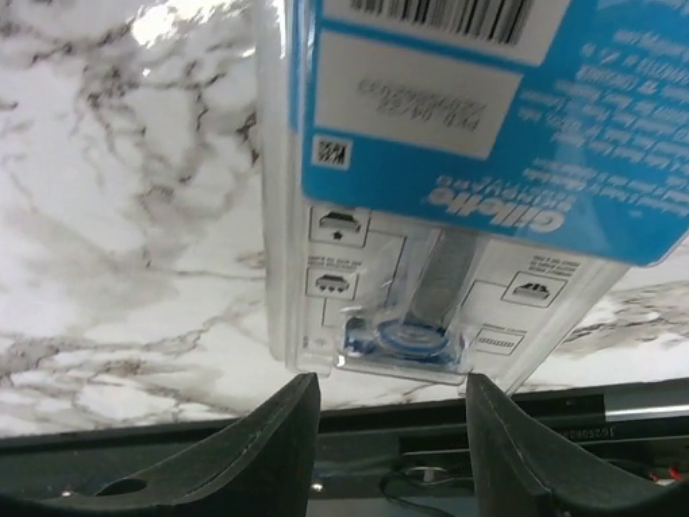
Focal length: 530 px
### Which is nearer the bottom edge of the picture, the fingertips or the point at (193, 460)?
the point at (193, 460)

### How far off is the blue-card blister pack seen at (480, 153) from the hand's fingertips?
~7.4 cm

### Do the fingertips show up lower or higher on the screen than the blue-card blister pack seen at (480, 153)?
lower

